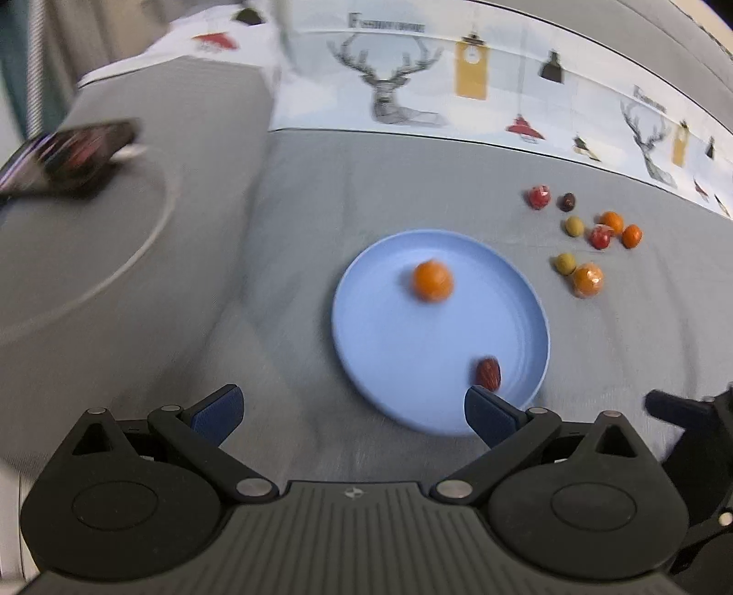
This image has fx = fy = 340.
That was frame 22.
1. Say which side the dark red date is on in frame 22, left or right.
right
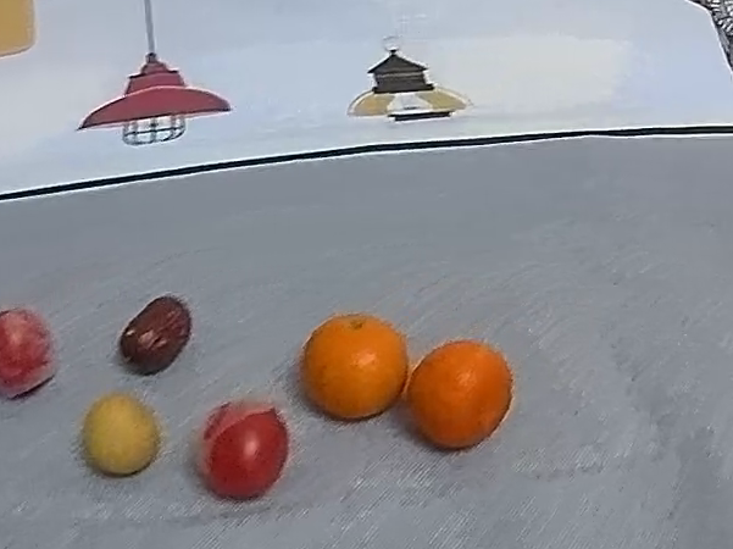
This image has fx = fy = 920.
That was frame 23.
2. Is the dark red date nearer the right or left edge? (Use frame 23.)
left
